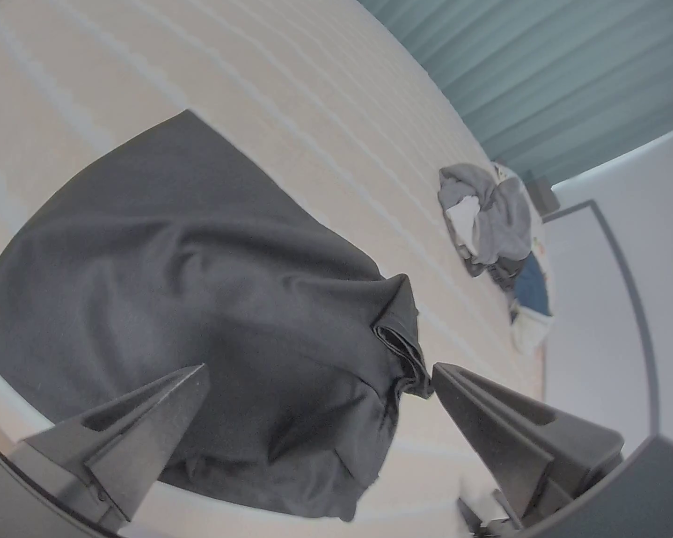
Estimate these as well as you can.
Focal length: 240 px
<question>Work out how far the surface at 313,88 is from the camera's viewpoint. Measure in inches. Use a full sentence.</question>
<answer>The surface at 313,88 lies at roughly 10.6 inches from the camera.</answer>
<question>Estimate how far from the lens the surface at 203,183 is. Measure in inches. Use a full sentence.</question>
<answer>In this image, the depth of the surface at 203,183 is roughly 5.5 inches.</answer>
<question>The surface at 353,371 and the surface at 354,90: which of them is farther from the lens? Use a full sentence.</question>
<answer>Comparing how far the surface at 353,371 and the surface at 354,90 are from the camera, the farther is the surface at 354,90.</answer>
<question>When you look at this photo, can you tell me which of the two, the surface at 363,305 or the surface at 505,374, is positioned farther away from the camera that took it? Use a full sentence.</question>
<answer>Comparing how far the surface at 363,305 and the surface at 505,374 are from the camera, the farther is the surface at 505,374.</answer>
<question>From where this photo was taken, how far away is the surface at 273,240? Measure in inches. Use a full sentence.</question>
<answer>Along the camera's viewing axis, the surface at 273,240 is 6.5 inches out.</answer>
